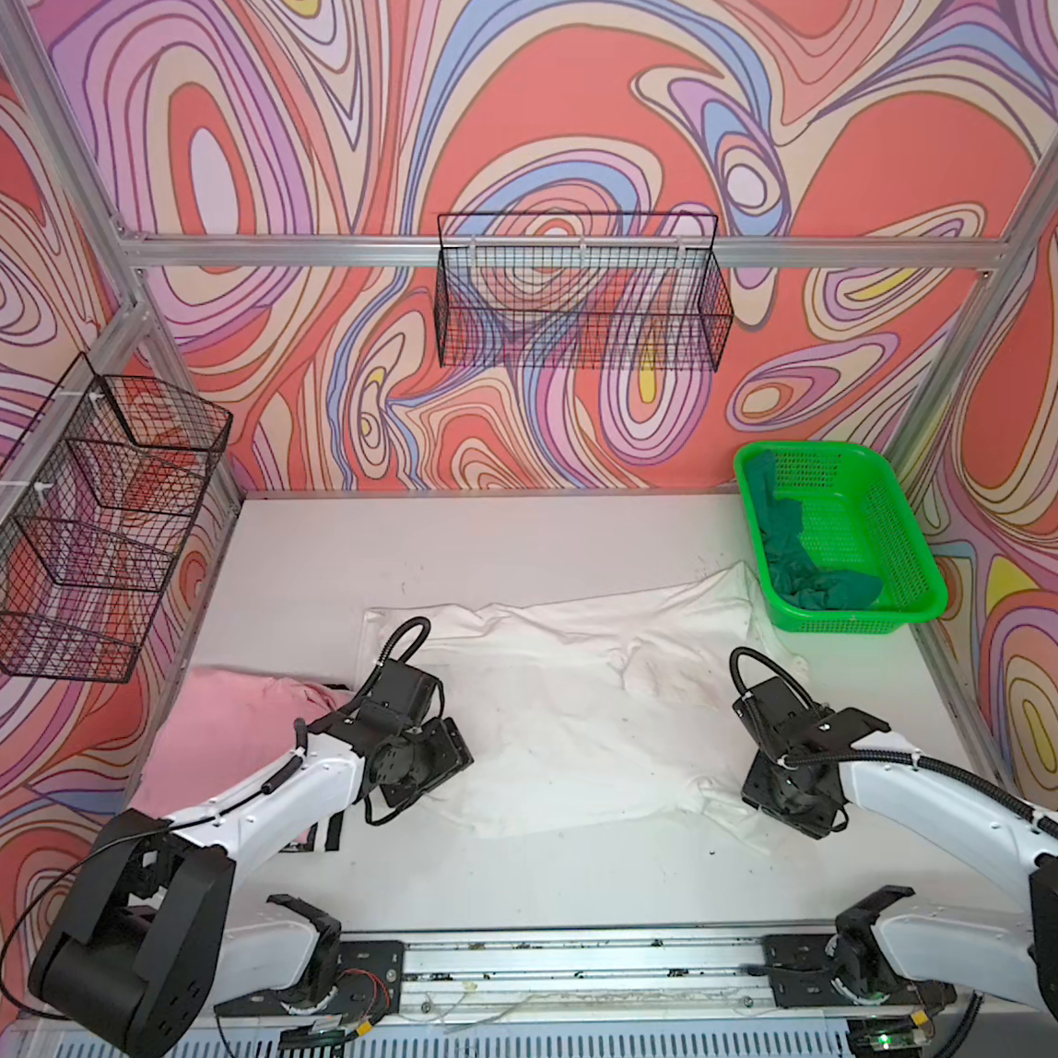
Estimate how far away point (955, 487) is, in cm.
107.3
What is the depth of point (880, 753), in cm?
58.8
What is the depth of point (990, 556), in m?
0.984
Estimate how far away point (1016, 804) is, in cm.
48.7
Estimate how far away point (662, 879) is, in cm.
81.8
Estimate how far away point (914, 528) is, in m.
1.077
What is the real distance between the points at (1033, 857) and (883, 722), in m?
0.185
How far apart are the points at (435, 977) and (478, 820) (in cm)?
17.5
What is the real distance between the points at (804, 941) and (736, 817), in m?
0.147
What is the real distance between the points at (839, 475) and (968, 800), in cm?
80.9
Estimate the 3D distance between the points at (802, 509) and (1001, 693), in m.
0.421
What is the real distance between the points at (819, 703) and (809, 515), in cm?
48.8
